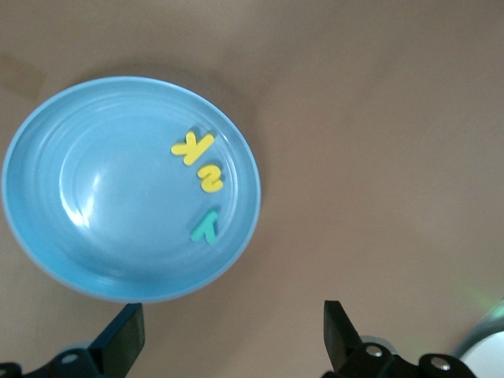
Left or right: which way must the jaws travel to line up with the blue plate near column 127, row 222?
Left

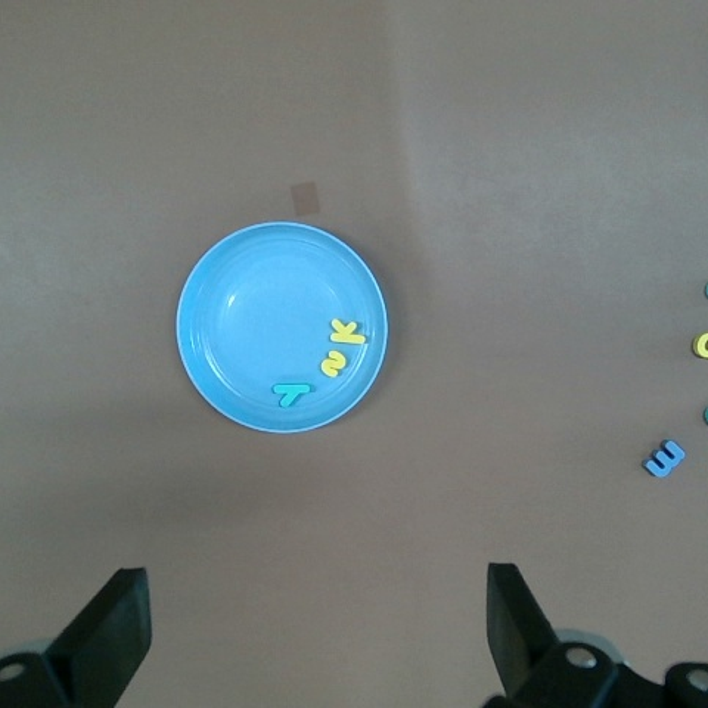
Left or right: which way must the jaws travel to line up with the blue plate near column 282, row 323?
Left

